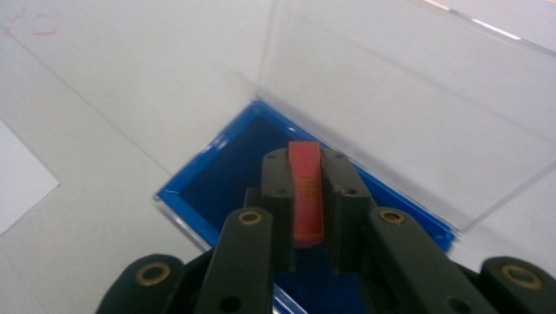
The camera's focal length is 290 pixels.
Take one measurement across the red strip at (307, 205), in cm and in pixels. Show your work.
Physical size ≈ 3.9 cm
Edge pixels: (304, 142), (309, 247)
Apparent size = √((309 - 304)² + (247 - 142)²) = 105 px
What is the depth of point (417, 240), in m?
0.062
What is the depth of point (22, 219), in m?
0.167
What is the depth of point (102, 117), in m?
0.198
